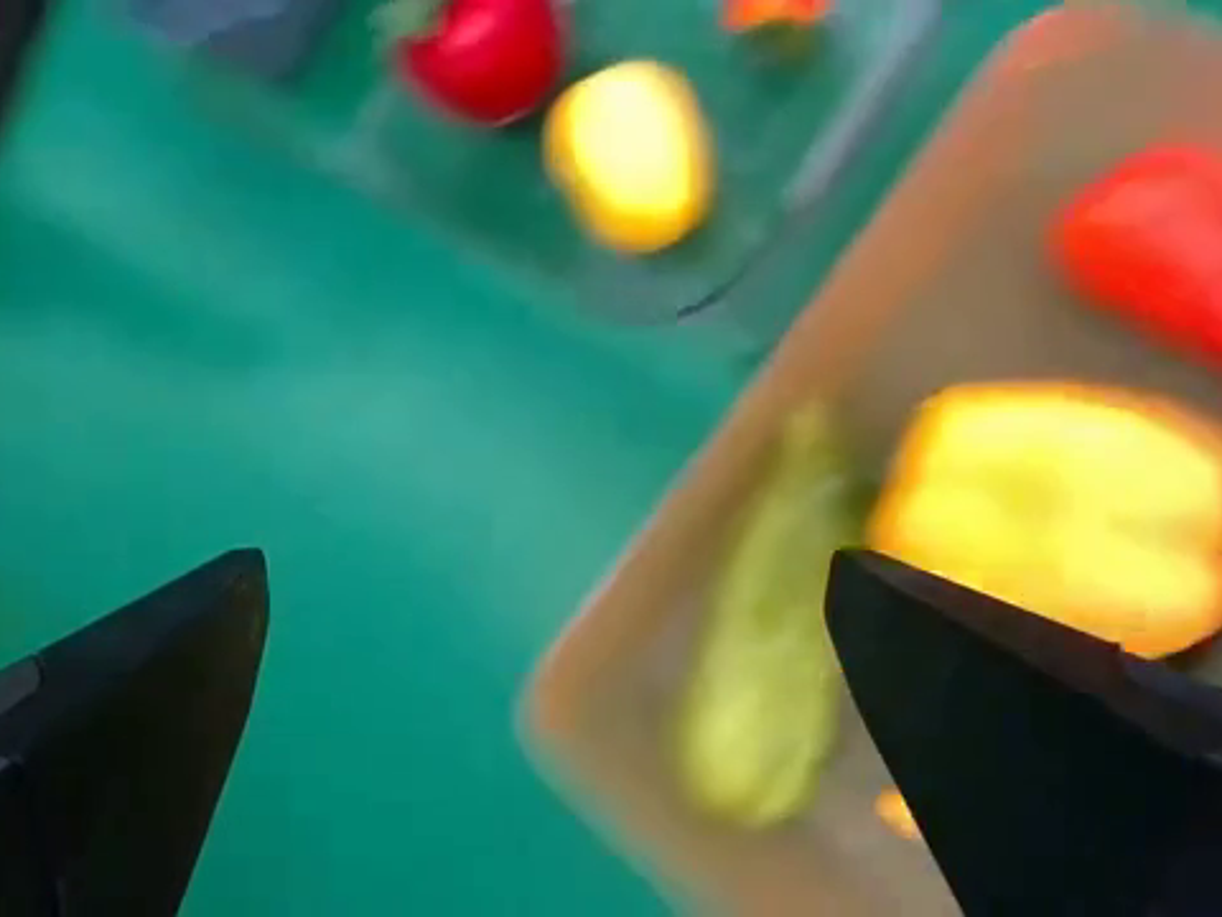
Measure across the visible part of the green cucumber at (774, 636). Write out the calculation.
Actual size ~ 12.7 cm
Edge pixels: (738, 824), (818, 409)
Size in the image = sqrt((818 - 738)**2 + (824 - 409)**2) = 423 px
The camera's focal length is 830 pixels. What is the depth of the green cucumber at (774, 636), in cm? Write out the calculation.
Distance = focal length * actual size / size in the image = 830 * 12.7 / 423 = 24.9 cm
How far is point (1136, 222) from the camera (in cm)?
22.2
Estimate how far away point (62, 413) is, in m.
0.489
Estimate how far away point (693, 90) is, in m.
0.324
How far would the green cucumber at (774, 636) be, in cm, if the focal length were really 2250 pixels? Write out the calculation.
Distance = focal length * actual size / size in the image = 2250 * 12.7 / 423 = 67.6 cm
